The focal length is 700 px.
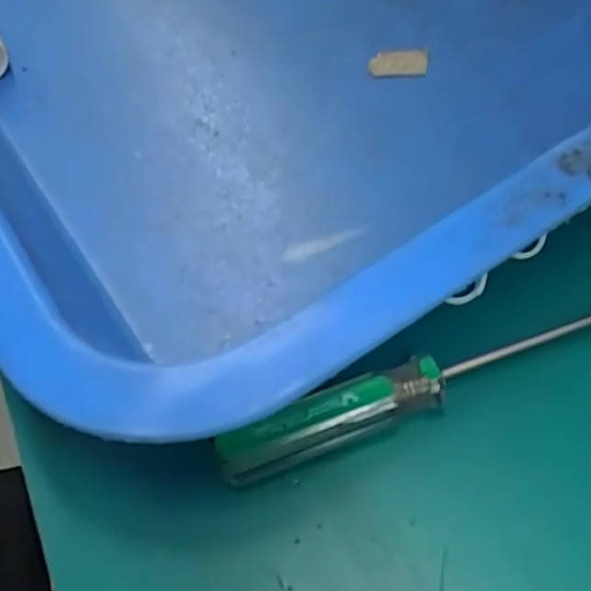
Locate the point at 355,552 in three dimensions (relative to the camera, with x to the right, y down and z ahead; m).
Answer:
(0.014, 0.059, 0.160)

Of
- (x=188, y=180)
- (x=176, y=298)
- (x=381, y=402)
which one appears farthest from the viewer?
(x=188, y=180)

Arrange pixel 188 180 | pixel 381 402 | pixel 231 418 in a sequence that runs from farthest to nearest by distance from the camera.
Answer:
pixel 188 180 > pixel 381 402 > pixel 231 418

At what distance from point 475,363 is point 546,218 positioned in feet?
0.131

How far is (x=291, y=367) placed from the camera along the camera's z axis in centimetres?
14.5

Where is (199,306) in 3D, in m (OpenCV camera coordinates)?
(-0.027, 0.003, 0.197)

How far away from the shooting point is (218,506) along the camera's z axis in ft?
0.543

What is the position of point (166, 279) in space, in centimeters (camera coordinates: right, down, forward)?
(-3.7, -0.5, 20.1)

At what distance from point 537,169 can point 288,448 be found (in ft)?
0.288

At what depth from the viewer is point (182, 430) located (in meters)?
0.141

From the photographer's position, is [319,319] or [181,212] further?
[181,212]

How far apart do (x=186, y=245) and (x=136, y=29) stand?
66.4 cm

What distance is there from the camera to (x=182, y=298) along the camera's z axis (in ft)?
0.651

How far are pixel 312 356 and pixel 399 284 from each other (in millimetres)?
25

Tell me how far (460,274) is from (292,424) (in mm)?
52

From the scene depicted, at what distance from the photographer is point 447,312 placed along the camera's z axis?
0.192 meters

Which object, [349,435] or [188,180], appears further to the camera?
[188,180]

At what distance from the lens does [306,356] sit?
146 millimetres

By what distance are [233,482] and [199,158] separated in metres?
0.105

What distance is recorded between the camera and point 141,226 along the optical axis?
21.2cm

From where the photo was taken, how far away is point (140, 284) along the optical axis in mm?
200

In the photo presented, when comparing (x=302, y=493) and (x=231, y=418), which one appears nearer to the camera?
(x=231, y=418)

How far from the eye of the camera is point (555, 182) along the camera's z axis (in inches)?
6.38
